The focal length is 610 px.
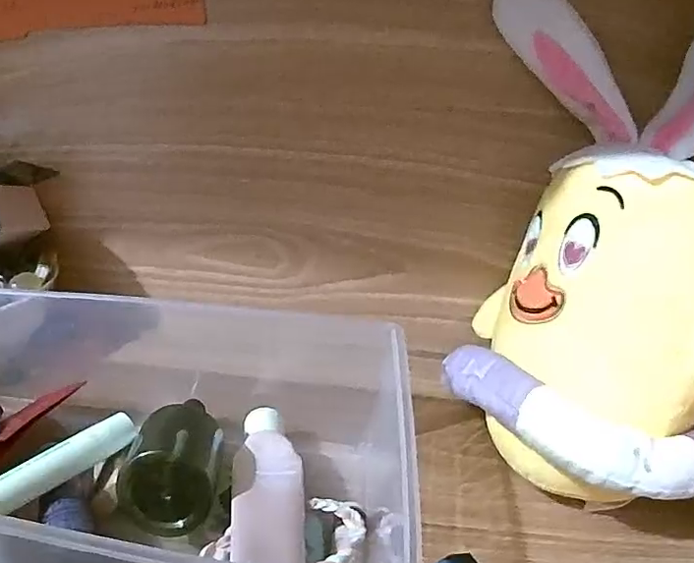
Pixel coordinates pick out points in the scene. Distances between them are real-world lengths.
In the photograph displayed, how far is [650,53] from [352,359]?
0.27m

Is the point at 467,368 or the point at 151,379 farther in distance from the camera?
the point at 151,379

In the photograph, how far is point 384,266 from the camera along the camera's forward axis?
0.40 m

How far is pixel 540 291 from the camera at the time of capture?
28.6 cm

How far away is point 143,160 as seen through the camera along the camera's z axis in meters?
0.38

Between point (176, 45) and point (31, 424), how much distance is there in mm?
243

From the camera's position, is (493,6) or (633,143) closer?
(633,143)

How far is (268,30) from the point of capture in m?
0.35

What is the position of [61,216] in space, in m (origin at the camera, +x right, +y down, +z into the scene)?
(-0.197, -0.051, 0.394)

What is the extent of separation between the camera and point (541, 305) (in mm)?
282

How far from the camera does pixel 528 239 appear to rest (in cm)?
32.1

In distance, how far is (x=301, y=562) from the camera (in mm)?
217

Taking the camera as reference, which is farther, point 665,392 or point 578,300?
point 578,300

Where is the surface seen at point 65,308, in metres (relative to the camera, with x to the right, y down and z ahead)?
(-0.146, 0.011, 0.294)

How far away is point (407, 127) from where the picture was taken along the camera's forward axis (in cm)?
36.6

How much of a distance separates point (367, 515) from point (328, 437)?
6.7 cm

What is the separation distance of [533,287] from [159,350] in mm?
194
